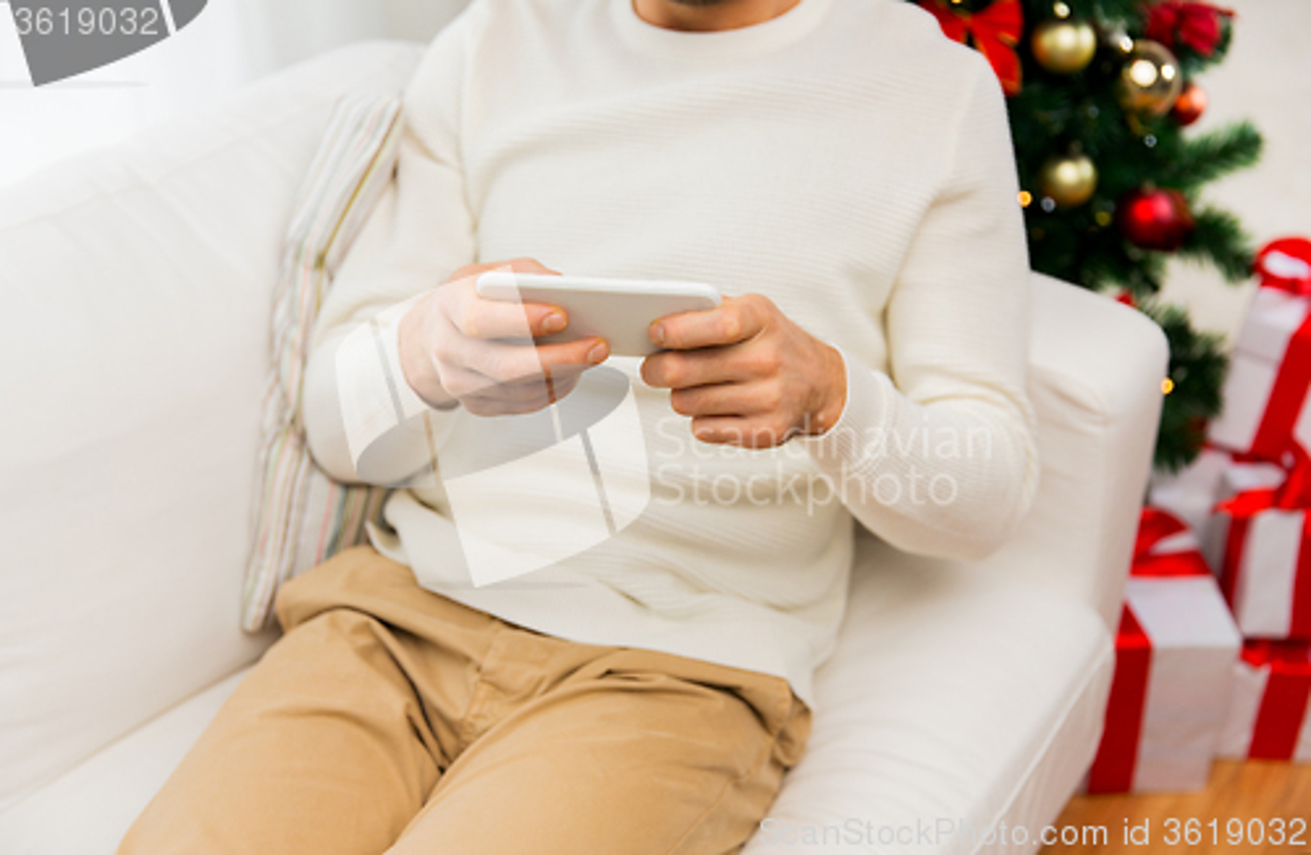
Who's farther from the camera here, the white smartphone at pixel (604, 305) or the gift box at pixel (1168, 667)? gift box
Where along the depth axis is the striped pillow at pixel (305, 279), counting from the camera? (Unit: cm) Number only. 131.1
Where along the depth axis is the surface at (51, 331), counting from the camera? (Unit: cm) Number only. 118.8
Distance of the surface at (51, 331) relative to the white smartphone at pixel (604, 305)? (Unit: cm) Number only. 42.4
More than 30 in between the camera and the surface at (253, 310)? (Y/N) Y
